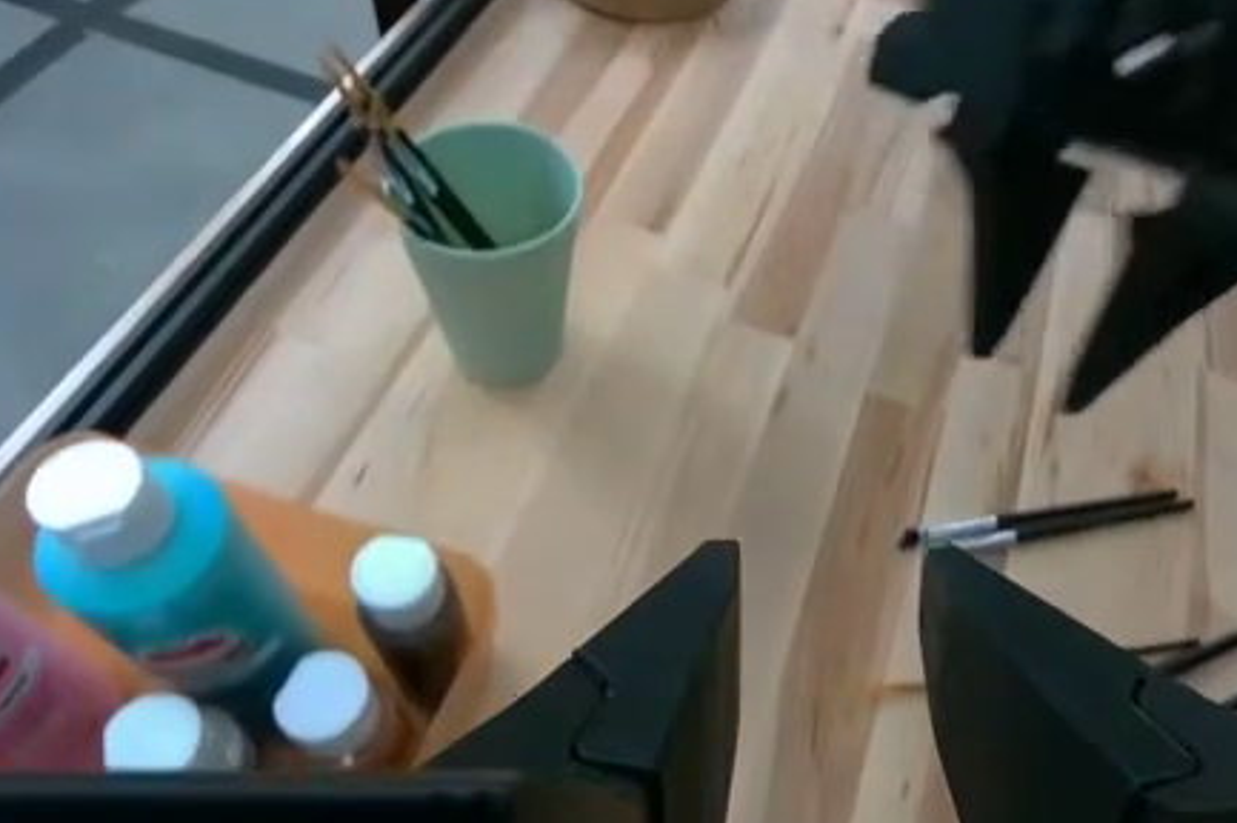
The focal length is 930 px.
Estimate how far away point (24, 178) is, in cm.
159.9
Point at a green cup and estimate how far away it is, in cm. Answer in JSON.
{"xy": [495, 287], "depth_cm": 39.1}
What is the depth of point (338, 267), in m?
0.488
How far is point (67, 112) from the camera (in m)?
1.698
